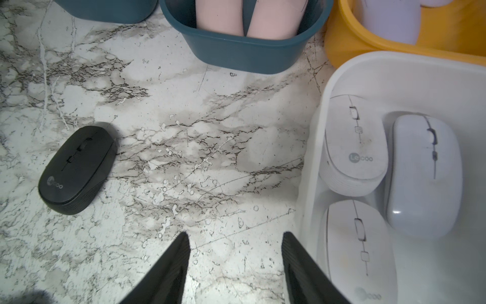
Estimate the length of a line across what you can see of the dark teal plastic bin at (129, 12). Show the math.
Physical size ~ 12.2 cm
Edge pixels: (67, 11), (152, 11)
Size in pixels = 152 - 67 = 85 px
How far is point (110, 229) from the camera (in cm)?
19.8
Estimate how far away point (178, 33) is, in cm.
23.8
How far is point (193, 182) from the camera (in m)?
0.200
